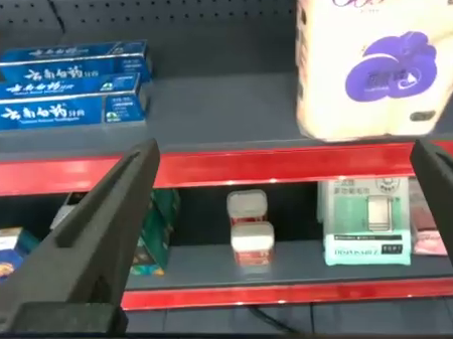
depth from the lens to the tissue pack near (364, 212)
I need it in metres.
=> The range from the camera to the tissue pack near (364, 212) is 0.672 metres.
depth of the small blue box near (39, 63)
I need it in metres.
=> The range from the camera to the small blue box near (39, 63) is 0.407 metres.
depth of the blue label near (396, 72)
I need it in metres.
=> The range from the camera to the blue label near (396, 72) is 0.305 metres.
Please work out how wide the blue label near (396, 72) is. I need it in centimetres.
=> The real width of the blue label near (396, 72) is roughly 7.8 centimetres.
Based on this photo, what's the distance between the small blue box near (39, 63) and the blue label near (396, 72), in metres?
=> The distance separating the small blue box near (39, 63) and the blue label near (396, 72) is roughly 0.416 metres.
